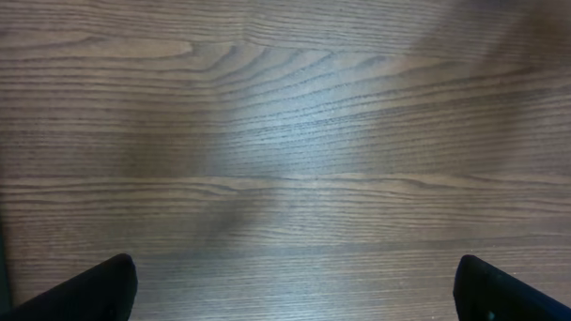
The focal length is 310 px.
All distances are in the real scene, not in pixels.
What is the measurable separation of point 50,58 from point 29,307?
26.7 cm

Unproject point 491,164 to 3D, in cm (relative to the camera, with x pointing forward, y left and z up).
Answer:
(32.7, -22.5, -0.5)

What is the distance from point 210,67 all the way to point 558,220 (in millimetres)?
420

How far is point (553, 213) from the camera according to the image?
34.4cm

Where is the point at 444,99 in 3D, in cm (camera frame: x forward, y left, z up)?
(31.4, -16.5, 6.3)

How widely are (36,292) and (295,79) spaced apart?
302 millimetres

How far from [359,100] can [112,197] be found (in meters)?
0.25

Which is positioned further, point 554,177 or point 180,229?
point 554,177

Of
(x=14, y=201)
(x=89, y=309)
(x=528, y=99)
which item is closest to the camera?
(x=89, y=309)

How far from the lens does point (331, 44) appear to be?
0.29 meters

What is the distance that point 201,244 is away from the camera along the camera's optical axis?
28.7cm

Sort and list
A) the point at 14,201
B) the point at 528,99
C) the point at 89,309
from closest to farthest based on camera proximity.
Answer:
1. the point at 89,309
2. the point at 14,201
3. the point at 528,99

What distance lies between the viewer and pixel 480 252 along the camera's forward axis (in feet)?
1.09

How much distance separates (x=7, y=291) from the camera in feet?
0.87

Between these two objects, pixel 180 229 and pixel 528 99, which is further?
pixel 528 99

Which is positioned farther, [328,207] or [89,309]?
[328,207]

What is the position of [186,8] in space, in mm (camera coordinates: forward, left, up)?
(271, 88, 134)

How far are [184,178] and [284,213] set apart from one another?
99mm

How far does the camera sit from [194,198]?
0.930ft

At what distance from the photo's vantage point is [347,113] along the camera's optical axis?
29.9cm

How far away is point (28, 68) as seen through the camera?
256 mm

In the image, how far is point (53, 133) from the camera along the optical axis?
0.26 meters

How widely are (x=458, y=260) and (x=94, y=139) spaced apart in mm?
385
